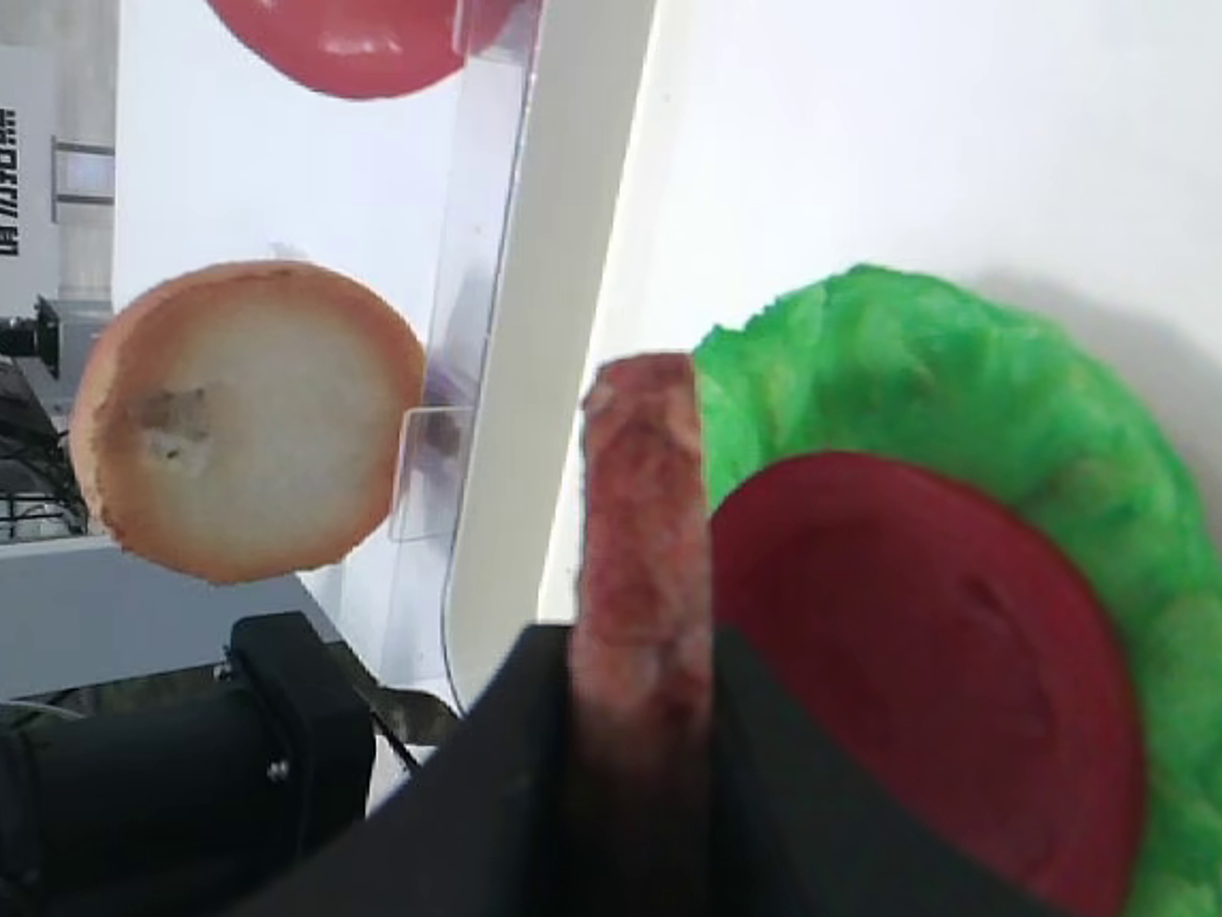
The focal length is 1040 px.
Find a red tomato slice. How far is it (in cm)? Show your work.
Location: (928, 625)
Endpoints: (772, 469), (1139, 836)
Size in pixels = sqrt((1139 - 772)^2 + (836 - 469)^2) = 519 px
Physical size ≈ 7.4 cm
Depth = focal length * physical size / size in pixels = 1040 * 7.4 / 519 = 14.8 cm
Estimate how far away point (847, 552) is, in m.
0.16
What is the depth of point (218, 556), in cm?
29.6
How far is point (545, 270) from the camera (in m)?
0.25
